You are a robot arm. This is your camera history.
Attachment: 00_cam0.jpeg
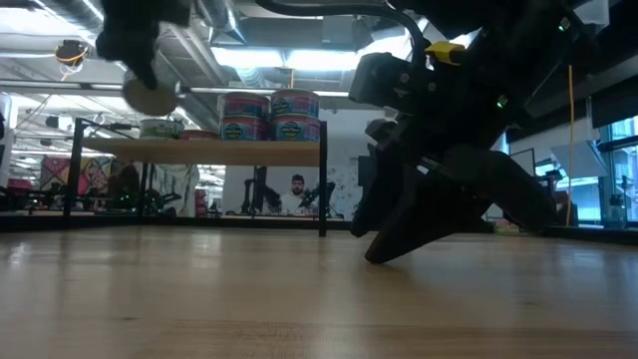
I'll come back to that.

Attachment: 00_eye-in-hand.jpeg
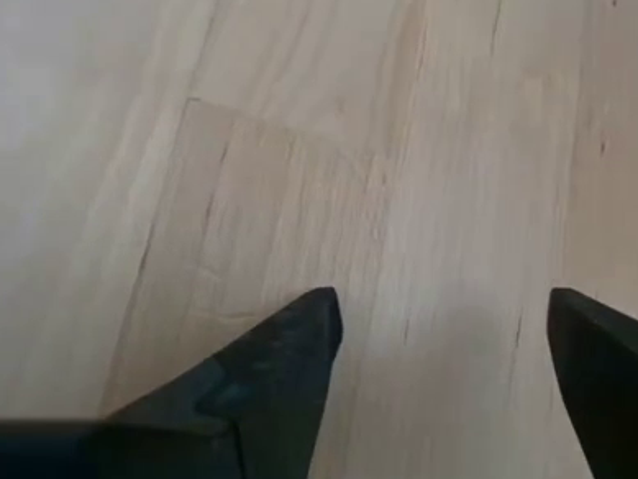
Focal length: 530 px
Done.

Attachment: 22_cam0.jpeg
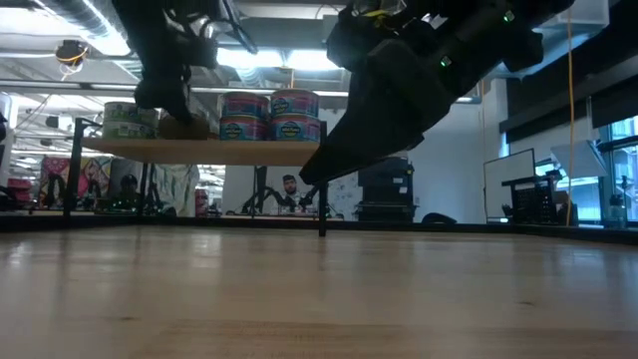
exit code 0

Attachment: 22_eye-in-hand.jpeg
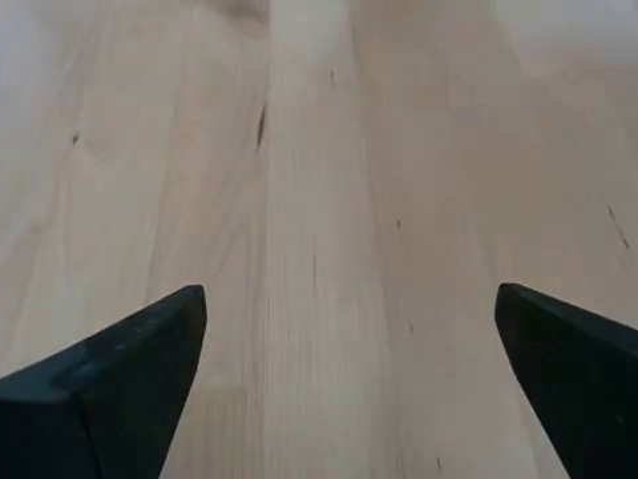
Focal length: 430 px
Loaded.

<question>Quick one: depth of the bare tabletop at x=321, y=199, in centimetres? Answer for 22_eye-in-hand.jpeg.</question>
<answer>Depth: 19.6 cm.</answer>
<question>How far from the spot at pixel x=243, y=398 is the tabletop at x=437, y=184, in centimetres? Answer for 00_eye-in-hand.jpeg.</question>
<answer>Estimated: 7.3 cm.</answer>
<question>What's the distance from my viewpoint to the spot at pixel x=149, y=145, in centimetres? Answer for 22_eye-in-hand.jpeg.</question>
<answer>Its depth is about 20.3 cm.</answer>
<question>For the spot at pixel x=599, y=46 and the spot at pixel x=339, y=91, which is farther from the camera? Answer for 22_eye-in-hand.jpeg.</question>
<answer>Probably the spot at pixel x=599, y=46.</answer>
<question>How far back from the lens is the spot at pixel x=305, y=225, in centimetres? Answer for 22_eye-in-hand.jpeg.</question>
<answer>Maybe 18.9 cm.</answer>
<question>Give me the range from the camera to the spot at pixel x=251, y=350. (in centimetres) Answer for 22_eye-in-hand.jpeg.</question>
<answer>Maybe 16.2 cm.</answer>
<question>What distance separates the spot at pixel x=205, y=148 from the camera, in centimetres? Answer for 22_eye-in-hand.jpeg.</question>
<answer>20.5 cm from the camera.</answer>
